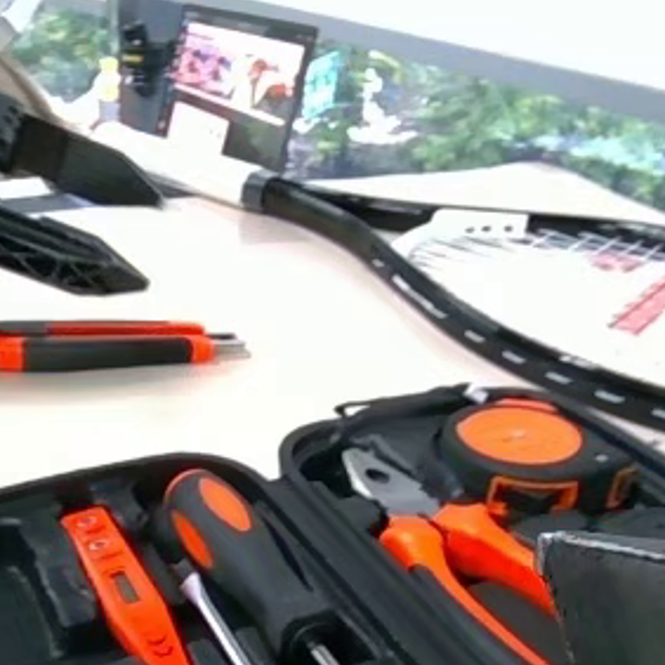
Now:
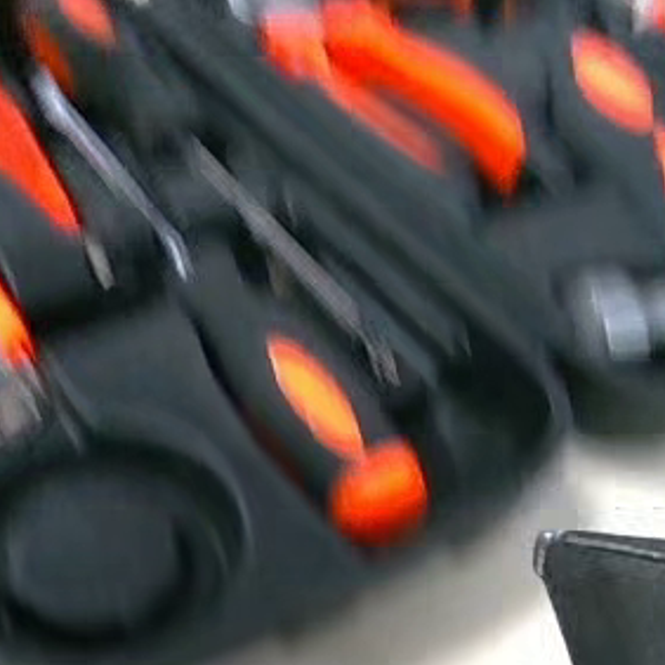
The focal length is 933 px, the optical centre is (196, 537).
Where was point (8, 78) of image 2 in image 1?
[154, 567]
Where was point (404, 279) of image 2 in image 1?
out of view
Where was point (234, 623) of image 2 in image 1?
out of view
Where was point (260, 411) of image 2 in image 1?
out of view
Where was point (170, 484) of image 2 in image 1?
out of view
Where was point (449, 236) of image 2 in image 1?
out of view
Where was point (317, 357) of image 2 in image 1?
out of view
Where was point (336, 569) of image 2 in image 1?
out of view
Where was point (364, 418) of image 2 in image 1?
out of view
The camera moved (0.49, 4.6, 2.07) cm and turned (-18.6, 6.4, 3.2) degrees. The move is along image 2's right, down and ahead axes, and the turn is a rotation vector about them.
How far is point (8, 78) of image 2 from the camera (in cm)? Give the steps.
In image 1: (154, 567)
Lens distortion: small
Corrected for the turn = (154, 567) rotated by (18.6, -6.4, -3.2) degrees = (37, 260)
Disparity in y = 260 − 78 = 182 px
Pixels from centre = 260 − 537 = -277 px
Depth = (focal length × move down − pixels from centre × move ahead) / disparity = (933 × 4.6 − (-277) × 2.07) / 182 = (4291.8 − (-573.39)) / 182 = 4865.19 / 182 = 26.7 cm
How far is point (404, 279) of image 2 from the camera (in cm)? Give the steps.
In image 1: out of view, so can't triangulate
Estimated depth ≈ 22.5 cm
